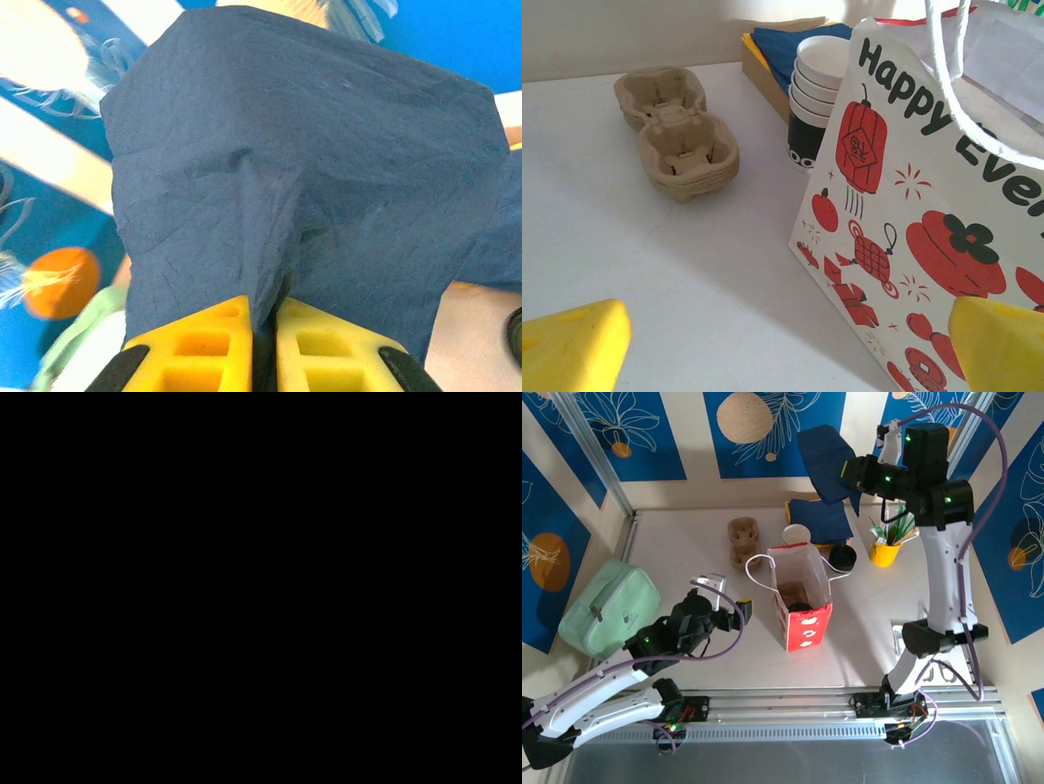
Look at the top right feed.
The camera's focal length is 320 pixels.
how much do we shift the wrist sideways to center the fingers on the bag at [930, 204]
3.1 inches to the right.

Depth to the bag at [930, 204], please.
6.9 inches.

